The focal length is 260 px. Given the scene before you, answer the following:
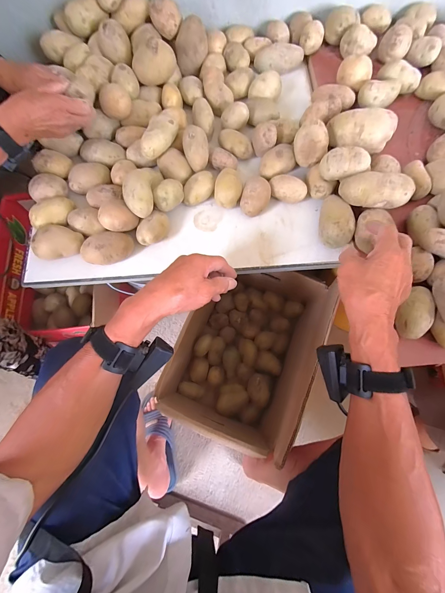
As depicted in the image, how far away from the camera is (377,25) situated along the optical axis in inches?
22.58

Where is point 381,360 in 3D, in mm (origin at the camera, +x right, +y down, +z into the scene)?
(169, 67, 277)

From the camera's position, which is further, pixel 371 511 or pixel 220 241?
pixel 220 241

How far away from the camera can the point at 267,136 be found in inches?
19.06

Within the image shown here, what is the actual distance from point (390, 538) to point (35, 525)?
1.289 ft

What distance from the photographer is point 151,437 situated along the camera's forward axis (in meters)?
0.686

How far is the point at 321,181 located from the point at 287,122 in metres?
0.139

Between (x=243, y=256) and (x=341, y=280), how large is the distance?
194 millimetres

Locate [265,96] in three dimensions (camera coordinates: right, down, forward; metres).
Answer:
(0.088, -0.413, 0.539)

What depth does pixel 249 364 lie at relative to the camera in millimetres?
739

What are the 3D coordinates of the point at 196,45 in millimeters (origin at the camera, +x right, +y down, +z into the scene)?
(-54, -516, 537)

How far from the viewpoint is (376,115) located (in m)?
0.454

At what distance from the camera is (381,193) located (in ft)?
1.373

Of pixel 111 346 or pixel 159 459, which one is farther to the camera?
pixel 159 459

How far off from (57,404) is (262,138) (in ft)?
1.721

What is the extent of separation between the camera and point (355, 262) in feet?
1.059

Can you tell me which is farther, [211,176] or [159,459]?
[159,459]

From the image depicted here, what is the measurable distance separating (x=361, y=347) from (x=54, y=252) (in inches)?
19.49

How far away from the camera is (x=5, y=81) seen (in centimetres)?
46.3

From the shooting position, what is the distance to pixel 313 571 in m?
0.301

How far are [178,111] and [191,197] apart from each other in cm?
18.2

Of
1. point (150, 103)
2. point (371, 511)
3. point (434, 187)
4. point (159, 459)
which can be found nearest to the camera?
point (371, 511)

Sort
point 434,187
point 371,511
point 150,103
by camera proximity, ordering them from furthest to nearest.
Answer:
point 150,103 → point 434,187 → point 371,511
